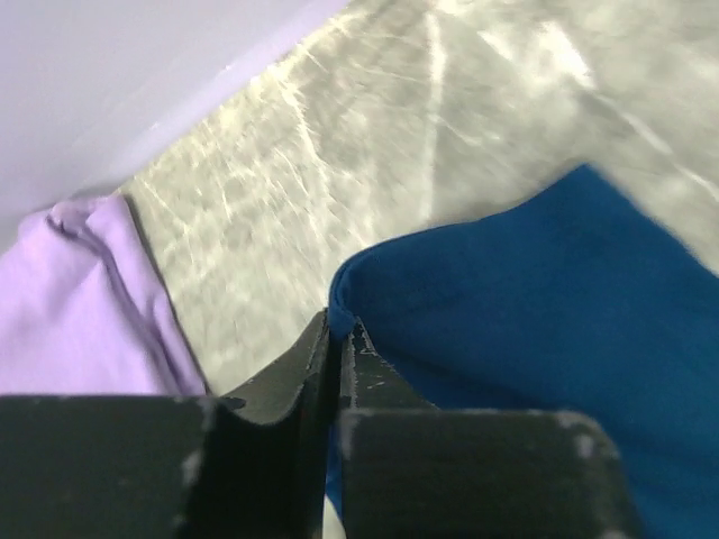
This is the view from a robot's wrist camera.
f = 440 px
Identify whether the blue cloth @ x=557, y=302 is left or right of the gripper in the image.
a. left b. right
b.

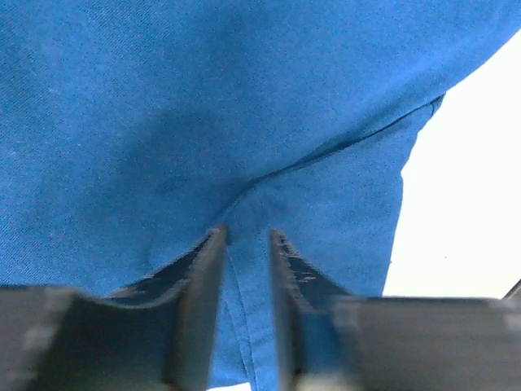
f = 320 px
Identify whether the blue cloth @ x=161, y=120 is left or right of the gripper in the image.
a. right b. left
b.

